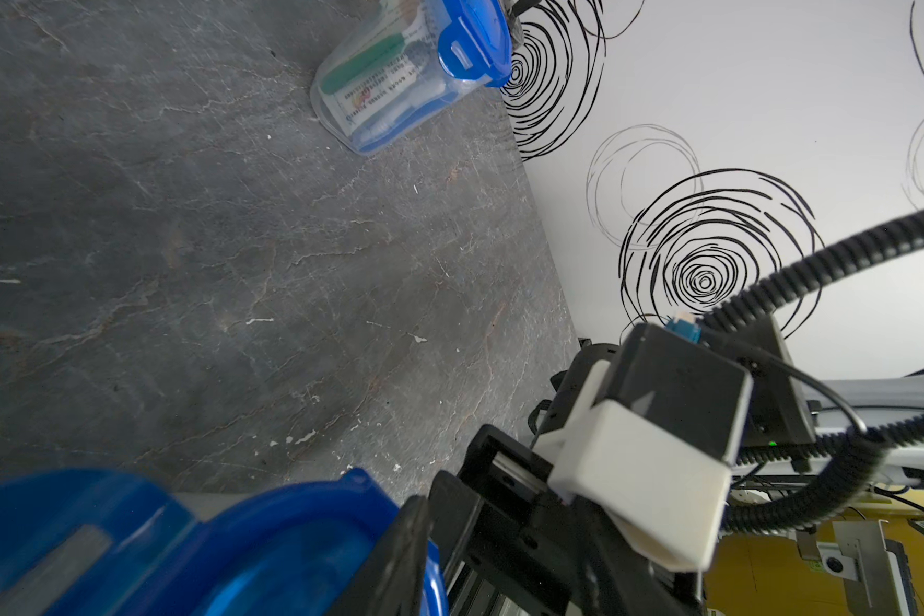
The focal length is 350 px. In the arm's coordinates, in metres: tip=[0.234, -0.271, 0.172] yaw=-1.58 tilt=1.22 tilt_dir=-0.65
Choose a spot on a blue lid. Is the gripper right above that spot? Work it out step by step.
Blue lid: pixel (475, 42)
Going straight down, the gripper lands at: (498, 504)
Error right in the picture ≈ 0.026 m, ignoring height (the point only appears left of the landing spot because of the viewpoint)
Error up in the picture ≈ 0.237 m
Picture right, in the arm's axes = (cos(yaw), sin(yaw)) = (cos(-1.58), sin(-1.58)) = (-0.009, -1.000)
Picture up, in the arm's axes = (-sin(yaw), cos(yaw)) = (1.000, -0.009)
Move = error right × picture right + error up × picture up = 0.026 × (-0.009, -1.000) + 0.237 × (1.000, -0.009) = (0.237, -0.028) m
Goal = tip + move = (0.234, -0.271) + (0.237, -0.028) = (0.471, -0.299) m
Distance to move = √(0.237² + (-0.028)²) = 0.239 m
Lined up (within 0.02 m)? 0.239 ≥ 0.02, so no
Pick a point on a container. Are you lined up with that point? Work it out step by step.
Container: pixel (430, 50)
Going straight down, the gripper lands at: (498, 504)
Error right in the picture ≈ 0.018 m, ignoring height (the point only appears left of the landing spot because of the viewpoint)
Error up in the picture ≈ 0.244 m
Picture right, in the arm's axes = (cos(yaw), sin(yaw)) = (cos(-1.58), sin(-1.58)) = (-0.009, -1.000)
Picture up, in the arm's axes = (-sin(yaw), cos(yaw)) = (1.000, -0.009)
Move = error right × picture right + error up × picture up = 0.018 × (-0.009, -1.000) + 0.244 × (1.000, -0.009) = (0.244, -0.020) m
Goal = tip + move = (0.234, -0.271) + (0.244, -0.020) = (0.478, -0.291) m
Distance to move = √(0.244² + (-0.020)²) = 0.245 m
Lined up (within 0.02 m)? 0.245 ≥ 0.02, so no
